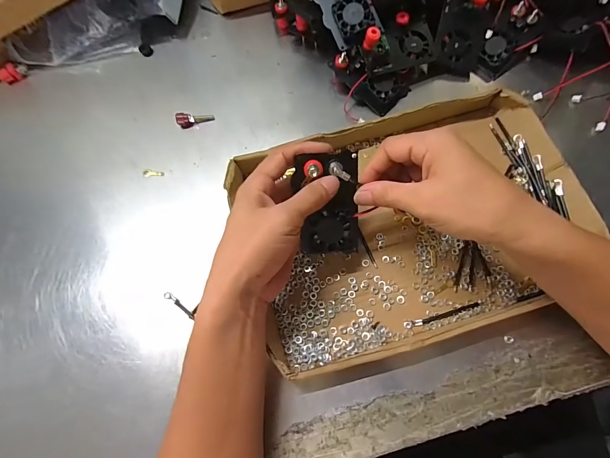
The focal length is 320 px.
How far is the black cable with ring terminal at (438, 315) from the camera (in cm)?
30.1
